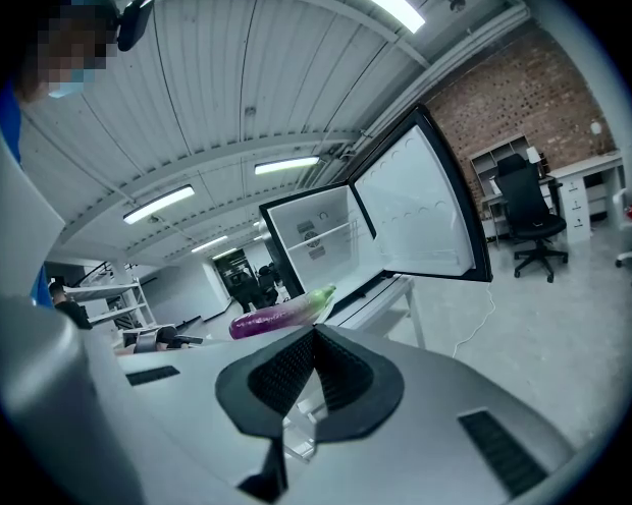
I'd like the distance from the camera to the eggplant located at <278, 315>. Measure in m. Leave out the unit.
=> 0.186
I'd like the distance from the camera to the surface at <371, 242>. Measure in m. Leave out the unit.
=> 0.667
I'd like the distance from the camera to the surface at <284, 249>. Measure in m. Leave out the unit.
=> 0.518
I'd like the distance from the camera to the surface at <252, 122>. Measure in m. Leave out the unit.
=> 1.627
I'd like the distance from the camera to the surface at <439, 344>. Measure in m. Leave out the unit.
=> 0.884
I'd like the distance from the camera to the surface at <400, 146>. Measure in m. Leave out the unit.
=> 0.341
